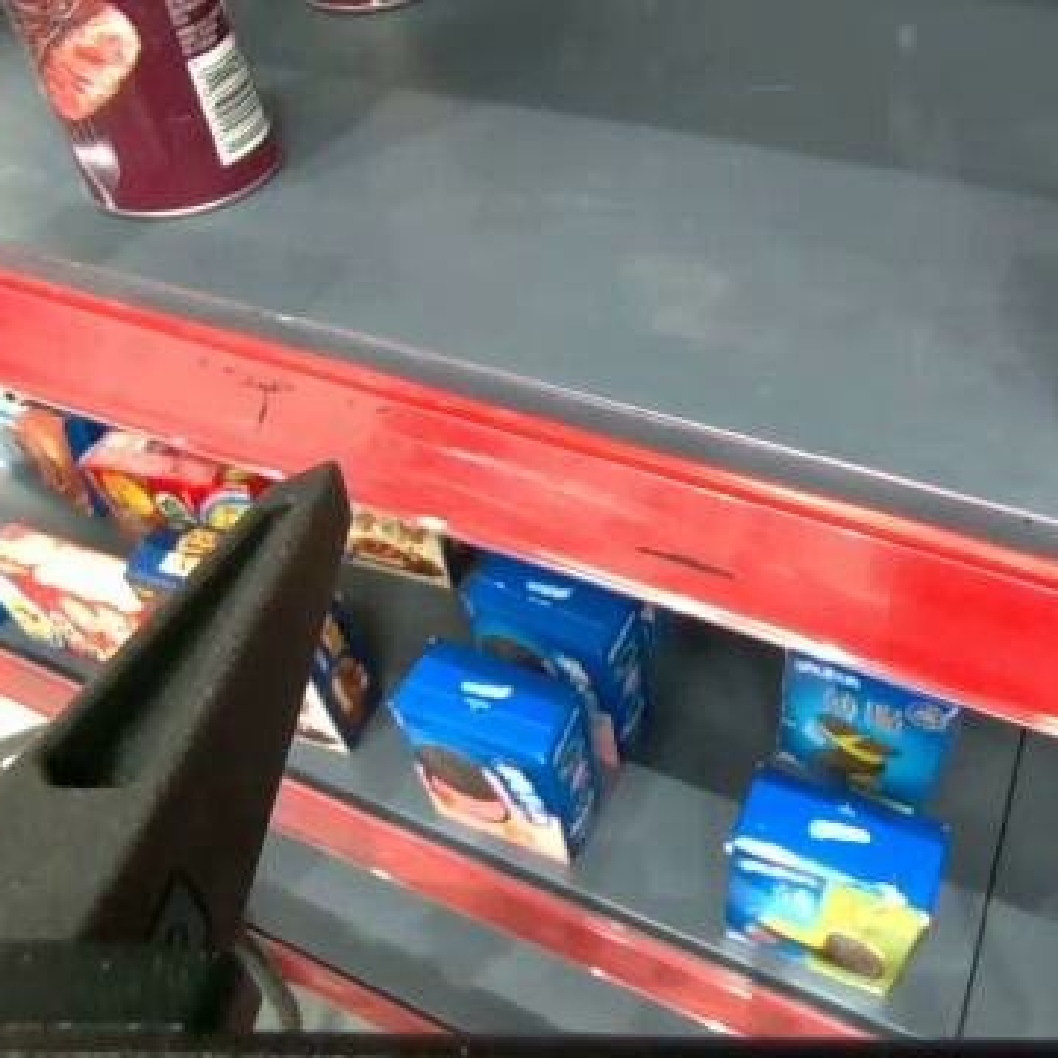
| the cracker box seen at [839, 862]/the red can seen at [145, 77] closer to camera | red can |
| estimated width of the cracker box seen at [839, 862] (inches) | 3.9 |
